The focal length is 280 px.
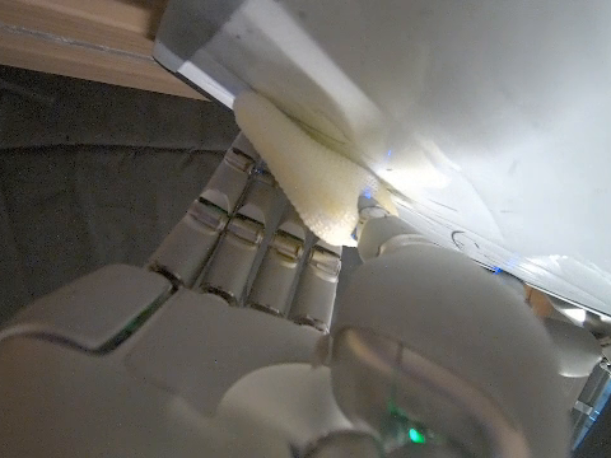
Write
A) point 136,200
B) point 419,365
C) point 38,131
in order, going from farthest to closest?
point 136,200 → point 38,131 → point 419,365

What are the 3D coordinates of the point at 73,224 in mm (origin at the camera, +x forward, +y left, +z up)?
(432, 379, 7)

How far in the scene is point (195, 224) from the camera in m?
0.096

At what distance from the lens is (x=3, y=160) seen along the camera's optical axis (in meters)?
0.370

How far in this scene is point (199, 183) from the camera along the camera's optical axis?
1.741 feet

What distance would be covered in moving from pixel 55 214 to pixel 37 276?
0.329 feet

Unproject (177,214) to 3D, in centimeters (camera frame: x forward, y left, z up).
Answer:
(52.1, 24.5, 2.6)

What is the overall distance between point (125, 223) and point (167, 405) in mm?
520

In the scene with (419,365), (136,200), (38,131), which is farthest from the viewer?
(136,200)

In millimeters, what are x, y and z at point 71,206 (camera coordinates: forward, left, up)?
(426, 375, 33)

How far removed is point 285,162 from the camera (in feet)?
0.345

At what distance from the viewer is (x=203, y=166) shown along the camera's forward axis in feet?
1.730

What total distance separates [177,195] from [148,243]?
100mm

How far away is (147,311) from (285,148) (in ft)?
0.226

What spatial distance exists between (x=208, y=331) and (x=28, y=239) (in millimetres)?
533

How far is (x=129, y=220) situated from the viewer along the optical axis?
47.7cm

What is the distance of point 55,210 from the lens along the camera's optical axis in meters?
0.416

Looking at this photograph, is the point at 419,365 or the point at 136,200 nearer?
the point at 419,365

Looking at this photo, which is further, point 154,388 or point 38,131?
point 38,131

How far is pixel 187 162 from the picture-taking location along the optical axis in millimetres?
511

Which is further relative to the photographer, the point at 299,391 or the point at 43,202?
the point at 43,202

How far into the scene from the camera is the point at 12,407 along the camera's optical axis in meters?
0.041

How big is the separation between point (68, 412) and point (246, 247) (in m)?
0.067
